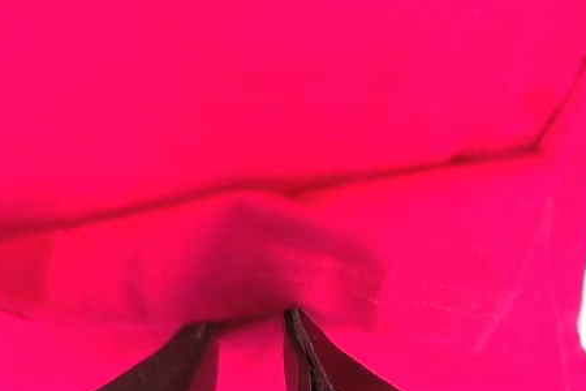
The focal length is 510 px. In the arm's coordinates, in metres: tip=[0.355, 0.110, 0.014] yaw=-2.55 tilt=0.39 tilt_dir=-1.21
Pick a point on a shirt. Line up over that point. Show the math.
Shirt: at (216, 93)
Spot straight below the gripper: (247, 318)
Offset right in the image ~ -0.008 m
Offset up in the image ~ 0.064 m
Image right, in the arm's axes = (cos(yaw), sin(yaw)) = (cos(-2.55), sin(-2.55)) = (-0.830, -0.558)
Image up, in the arm's axes = (-sin(yaw), cos(yaw)) = (0.558, -0.830)
Move = offset right * image right + offset up * image up = -0.008 * (-0.830, -0.558) + 0.064 * (0.558, -0.830) = (0.042, -0.049) m
Target = tip + move = (0.355, 0.110) + (0.042, -0.049) = (0.397, 0.061) m
Length of the move = sqrt(0.042**2 + (-0.049)**2) = 0.065 m
Already lined up (within 0.02 m)? 0.065 >= 0.02, so no
